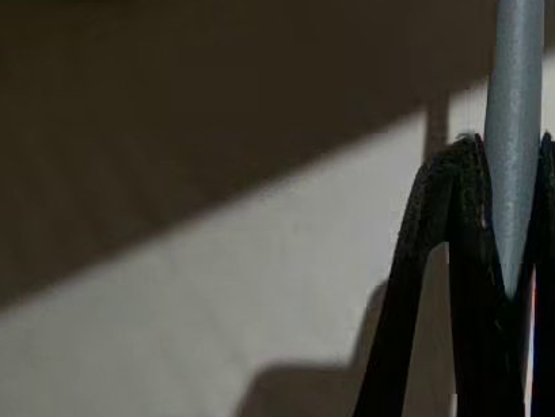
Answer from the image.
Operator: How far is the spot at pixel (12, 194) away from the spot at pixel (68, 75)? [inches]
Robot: 1.3 in
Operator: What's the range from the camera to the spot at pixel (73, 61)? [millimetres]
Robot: 236 mm
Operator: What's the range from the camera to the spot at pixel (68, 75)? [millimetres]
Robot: 235 mm
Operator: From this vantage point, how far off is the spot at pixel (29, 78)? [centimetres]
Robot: 23.6 cm
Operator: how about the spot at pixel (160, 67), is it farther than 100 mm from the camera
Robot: yep
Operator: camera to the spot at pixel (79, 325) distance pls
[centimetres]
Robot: 21.8 cm
